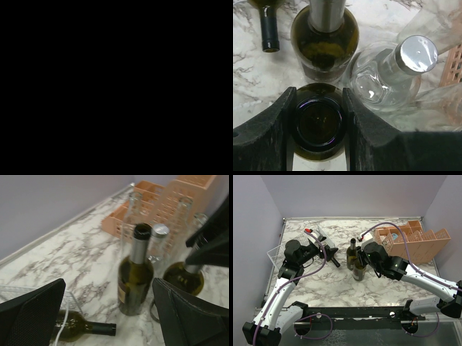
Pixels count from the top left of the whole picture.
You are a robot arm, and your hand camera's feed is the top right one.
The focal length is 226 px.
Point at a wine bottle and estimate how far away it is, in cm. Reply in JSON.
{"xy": [318, 124], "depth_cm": 11.5}
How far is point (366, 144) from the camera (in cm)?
6.2
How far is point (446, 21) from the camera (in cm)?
24.7
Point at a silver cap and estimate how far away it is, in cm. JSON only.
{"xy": [415, 55], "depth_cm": 18.6}
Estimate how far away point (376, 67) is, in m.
0.26
